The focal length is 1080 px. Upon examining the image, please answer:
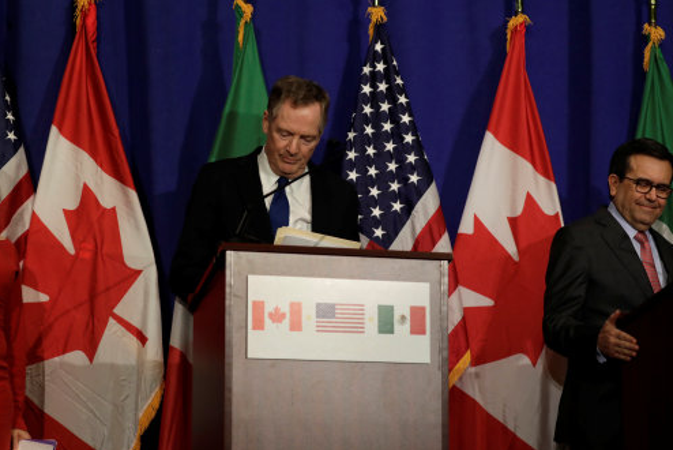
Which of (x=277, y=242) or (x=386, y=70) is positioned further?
(x=386, y=70)

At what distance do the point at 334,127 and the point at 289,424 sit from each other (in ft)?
7.81

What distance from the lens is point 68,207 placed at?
14.2ft

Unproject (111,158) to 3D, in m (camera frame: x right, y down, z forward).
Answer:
(-0.93, -0.27, 4.46)

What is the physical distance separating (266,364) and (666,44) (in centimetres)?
332

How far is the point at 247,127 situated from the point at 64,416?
4.59ft

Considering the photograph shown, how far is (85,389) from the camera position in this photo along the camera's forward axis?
414 cm

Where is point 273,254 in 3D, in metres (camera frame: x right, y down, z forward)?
(-0.16, 0.07, 2.71)

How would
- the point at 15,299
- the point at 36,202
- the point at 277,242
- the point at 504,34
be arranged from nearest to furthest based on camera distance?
1. the point at 277,242
2. the point at 15,299
3. the point at 36,202
4. the point at 504,34

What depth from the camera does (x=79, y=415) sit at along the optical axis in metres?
4.11

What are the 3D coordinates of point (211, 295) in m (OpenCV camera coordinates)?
(-0.34, 0.19, 2.96)

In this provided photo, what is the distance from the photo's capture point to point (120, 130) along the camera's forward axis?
468cm

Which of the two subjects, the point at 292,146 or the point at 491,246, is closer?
the point at 292,146

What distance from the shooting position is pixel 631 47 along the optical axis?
5.17 meters

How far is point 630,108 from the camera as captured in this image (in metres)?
5.14

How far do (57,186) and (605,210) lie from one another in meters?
2.13

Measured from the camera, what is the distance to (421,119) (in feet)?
16.3

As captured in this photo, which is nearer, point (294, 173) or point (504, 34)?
point (294, 173)

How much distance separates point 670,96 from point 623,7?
521mm

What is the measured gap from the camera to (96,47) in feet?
15.1

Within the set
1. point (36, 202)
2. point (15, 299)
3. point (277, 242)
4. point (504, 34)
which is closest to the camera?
point (277, 242)

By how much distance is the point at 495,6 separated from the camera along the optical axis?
200 inches

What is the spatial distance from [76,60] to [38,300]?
40.8 inches
